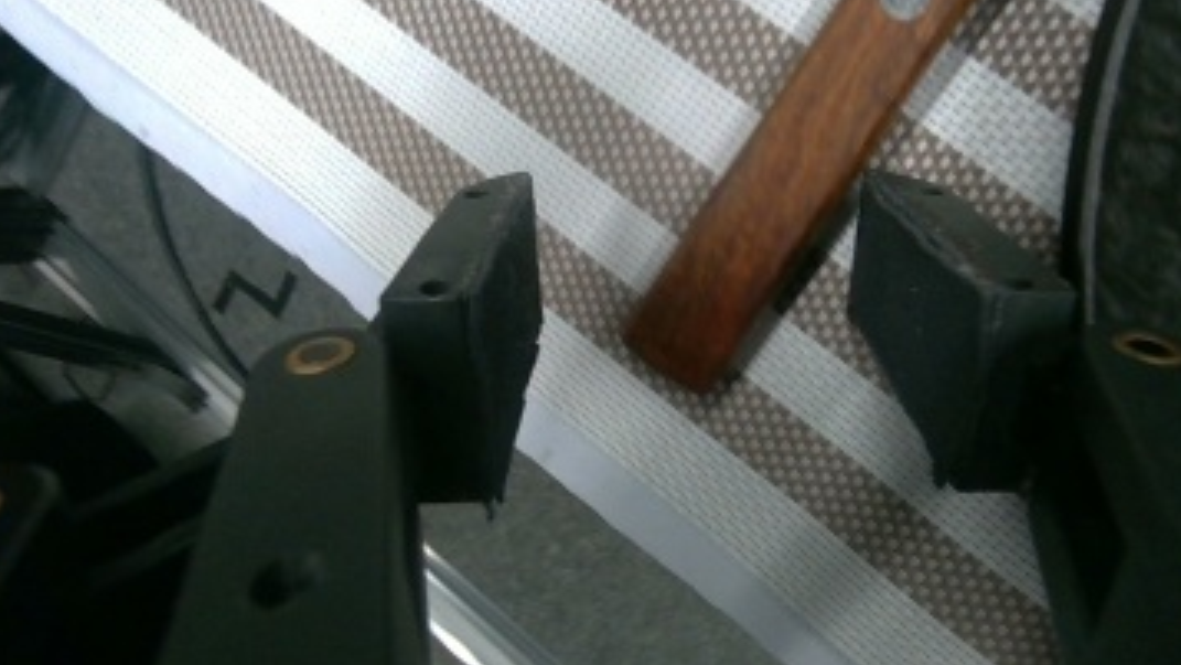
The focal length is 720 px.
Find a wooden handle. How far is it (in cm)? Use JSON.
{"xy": [779, 196], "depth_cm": 10.2}
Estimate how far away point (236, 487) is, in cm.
5.8
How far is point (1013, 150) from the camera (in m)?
0.100
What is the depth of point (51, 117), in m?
1.099
